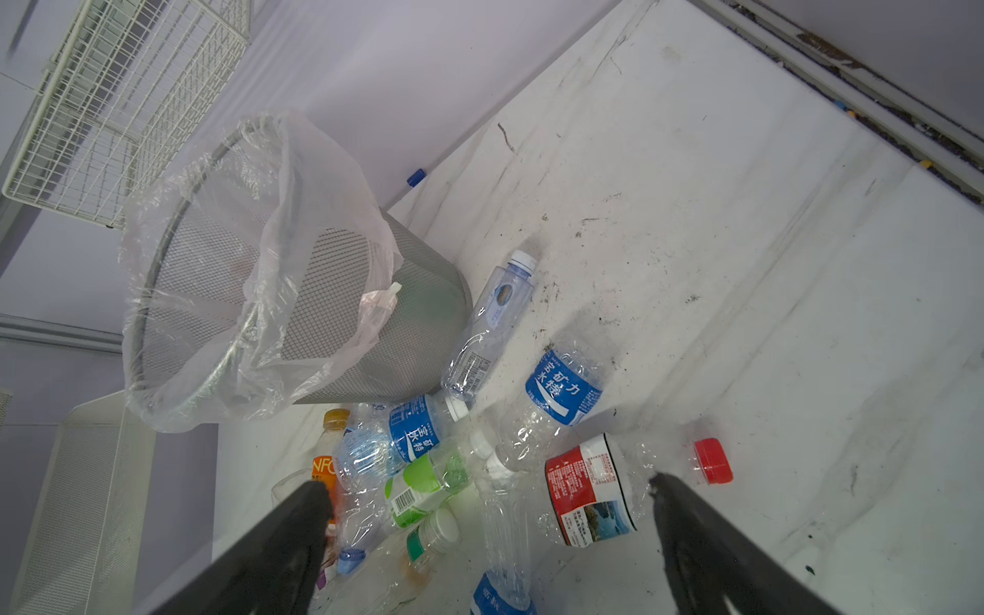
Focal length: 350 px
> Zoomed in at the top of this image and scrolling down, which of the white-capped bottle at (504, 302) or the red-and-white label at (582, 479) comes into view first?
The white-capped bottle.
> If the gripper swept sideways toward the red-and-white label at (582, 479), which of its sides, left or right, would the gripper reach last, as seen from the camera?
Right.
